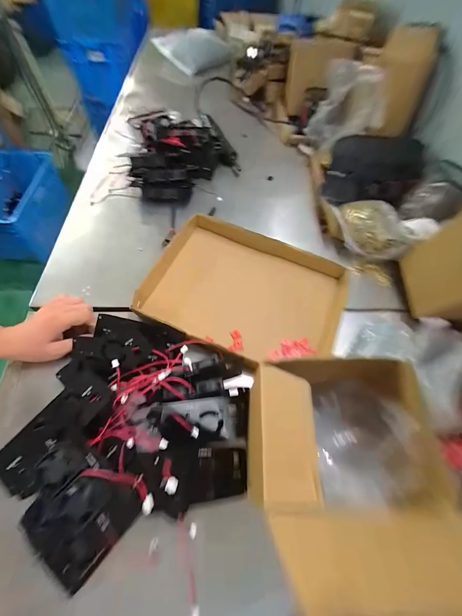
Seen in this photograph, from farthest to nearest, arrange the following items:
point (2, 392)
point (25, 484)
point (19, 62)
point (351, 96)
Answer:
1. point (19, 62)
2. point (351, 96)
3. point (2, 392)
4. point (25, 484)

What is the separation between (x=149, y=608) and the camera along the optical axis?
0.442 m

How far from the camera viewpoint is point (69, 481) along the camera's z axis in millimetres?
271

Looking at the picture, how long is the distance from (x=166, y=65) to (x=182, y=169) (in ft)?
2.679

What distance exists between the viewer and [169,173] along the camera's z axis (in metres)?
0.565

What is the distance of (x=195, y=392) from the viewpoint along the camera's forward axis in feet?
1.129

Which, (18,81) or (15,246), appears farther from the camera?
(18,81)

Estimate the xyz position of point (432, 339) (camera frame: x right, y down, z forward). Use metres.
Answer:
(0.278, 0.043, 0.361)

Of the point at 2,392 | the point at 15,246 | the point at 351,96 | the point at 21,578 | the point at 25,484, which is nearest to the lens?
the point at 25,484

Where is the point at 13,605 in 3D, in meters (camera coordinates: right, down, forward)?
(-0.351, 0.481, 0.423)

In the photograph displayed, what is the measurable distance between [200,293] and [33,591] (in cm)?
57.7

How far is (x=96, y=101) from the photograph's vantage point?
1.911m

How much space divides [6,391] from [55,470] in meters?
0.178

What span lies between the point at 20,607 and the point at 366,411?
628 mm

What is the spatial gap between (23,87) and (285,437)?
8.454 ft

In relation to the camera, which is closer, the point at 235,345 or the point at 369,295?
the point at 235,345

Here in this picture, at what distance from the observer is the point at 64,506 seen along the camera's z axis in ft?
0.871

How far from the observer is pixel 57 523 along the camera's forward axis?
0.278 metres

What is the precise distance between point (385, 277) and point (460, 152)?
437 millimetres

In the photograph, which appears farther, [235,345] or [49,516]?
[235,345]

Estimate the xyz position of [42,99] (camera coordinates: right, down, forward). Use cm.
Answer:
(-127.1, -140.3, 176.3)

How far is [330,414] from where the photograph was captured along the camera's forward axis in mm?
318

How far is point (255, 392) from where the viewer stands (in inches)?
13.43
